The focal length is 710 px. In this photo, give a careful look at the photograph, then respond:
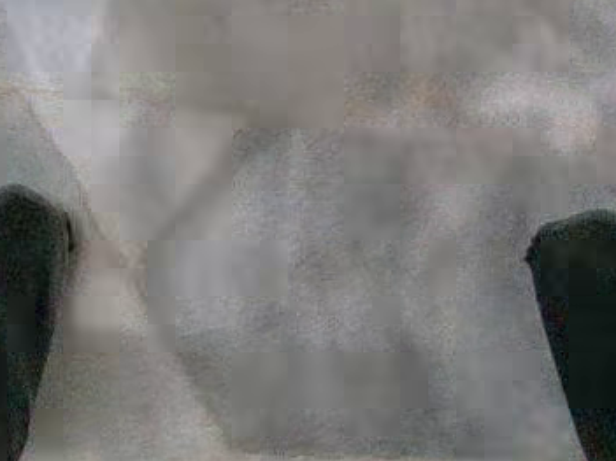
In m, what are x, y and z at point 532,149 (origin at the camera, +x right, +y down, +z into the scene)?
(0.205, -0.075, 0.679)

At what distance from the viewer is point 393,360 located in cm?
69.4

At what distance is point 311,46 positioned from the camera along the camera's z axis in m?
0.650

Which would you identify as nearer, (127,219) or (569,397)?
(569,397)

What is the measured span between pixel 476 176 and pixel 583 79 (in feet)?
0.418

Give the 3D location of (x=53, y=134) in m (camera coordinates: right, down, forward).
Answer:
(-0.218, -0.083, 0.589)

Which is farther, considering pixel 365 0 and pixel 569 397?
pixel 365 0

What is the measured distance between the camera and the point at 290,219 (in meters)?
0.659

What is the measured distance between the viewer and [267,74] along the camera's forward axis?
2.102 feet

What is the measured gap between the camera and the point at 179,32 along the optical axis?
0.615 metres

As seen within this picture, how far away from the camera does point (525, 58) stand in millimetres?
668

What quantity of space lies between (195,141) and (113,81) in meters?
0.088

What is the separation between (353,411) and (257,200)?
0.717 ft

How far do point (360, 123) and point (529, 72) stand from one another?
159 millimetres

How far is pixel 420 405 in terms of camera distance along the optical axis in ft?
2.292

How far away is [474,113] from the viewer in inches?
26.79

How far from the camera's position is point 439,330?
69.4 cm

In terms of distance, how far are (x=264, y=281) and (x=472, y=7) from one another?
0.316m

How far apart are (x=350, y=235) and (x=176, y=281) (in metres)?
0.167

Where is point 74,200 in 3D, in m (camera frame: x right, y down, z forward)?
(-0.202, -0.026, 0.598)
